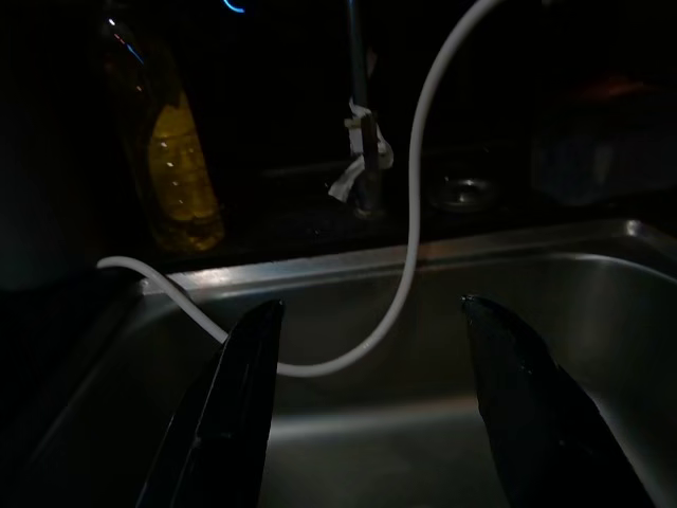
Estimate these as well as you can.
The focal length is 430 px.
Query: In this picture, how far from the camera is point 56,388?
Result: 32.2cm
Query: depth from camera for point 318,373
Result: 43.2cm
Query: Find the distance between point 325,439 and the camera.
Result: 47.3cm
